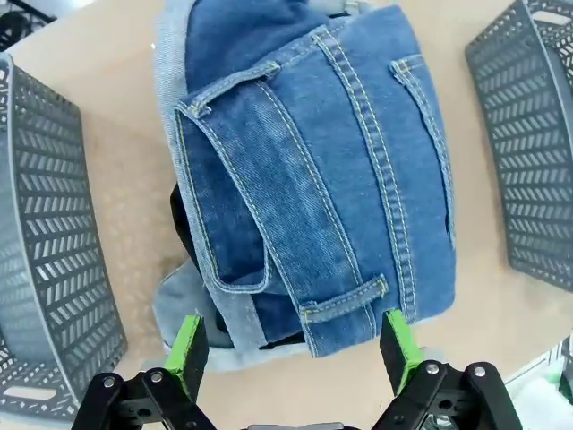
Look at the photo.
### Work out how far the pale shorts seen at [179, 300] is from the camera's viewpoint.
26.1 centimetres

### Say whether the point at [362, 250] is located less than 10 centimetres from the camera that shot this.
no

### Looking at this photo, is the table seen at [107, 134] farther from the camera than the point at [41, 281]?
yes

